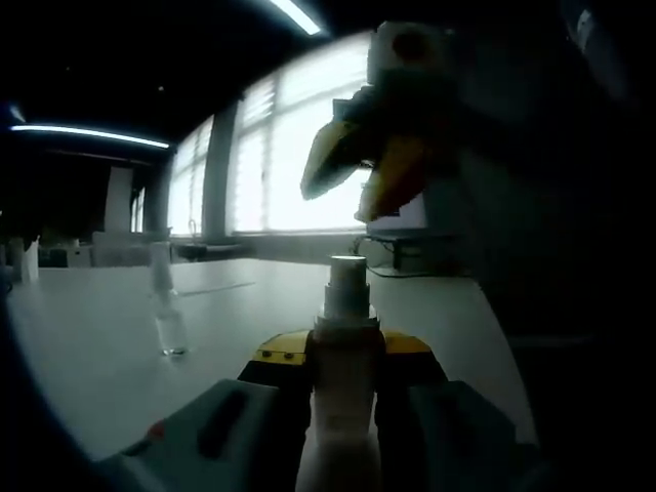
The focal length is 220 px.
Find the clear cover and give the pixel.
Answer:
[168,313]

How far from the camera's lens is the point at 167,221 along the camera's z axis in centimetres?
310.0

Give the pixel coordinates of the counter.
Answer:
[92, 347]

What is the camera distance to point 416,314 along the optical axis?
0.313 m

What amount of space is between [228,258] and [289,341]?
5.896 ft

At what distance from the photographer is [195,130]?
2.835m

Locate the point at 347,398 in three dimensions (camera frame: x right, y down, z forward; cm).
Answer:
(0.6, 7.5, 8.0)

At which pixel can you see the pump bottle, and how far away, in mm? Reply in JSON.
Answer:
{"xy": [343, 380], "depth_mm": 81}

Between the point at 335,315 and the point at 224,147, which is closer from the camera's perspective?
the point at 335,315

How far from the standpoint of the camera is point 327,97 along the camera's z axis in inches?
62.38

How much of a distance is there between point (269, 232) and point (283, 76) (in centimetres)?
175.7

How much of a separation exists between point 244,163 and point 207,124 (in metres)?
1.514

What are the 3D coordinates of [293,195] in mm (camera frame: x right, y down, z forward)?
(-325, -337, 1702)

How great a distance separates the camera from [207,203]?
2.296 meters

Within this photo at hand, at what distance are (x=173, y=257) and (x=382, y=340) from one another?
2748mm

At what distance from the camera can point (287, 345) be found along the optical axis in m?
0.085

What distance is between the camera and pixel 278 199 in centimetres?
178.2

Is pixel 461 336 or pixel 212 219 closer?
pixel 461 336

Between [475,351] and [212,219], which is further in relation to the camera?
[212,219]

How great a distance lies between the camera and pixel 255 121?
2.026 metres
